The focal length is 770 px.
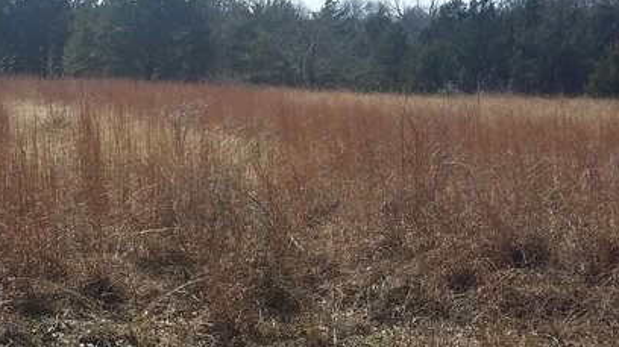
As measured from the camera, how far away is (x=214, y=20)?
33.7 metres

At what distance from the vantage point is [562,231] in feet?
20.6

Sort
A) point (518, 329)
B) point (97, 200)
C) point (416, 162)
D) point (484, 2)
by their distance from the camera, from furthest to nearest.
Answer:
point (484, 2) → point (416, 162) → point (97, 200) → point (518, 329)

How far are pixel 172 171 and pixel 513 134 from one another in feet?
14.5

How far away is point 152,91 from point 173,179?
801 cm

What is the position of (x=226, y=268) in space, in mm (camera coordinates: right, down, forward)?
(-563, 648, 5152)

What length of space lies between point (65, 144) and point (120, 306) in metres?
2.22

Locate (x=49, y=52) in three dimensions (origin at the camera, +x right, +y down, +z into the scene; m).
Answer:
(-11.38, -5.31, 33.08)

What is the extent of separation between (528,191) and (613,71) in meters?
23.4

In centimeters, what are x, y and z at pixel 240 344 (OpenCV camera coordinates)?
(-40, 99, 437)

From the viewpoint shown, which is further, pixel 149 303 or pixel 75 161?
pixel 75 161

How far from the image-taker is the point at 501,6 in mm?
39307

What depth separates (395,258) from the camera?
5839 mm

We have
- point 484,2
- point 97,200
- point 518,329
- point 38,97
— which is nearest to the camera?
point 518,329

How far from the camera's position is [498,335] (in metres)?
4.41

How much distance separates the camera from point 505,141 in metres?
8.82

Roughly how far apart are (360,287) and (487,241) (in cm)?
123

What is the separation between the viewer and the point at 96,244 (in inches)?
216

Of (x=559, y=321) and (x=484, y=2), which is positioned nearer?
(x=559, y=321)

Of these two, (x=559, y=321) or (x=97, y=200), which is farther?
(x=97, y=200)

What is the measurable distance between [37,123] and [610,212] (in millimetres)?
5547

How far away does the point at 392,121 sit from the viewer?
9.69m

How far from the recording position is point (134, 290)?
4927 millimetres
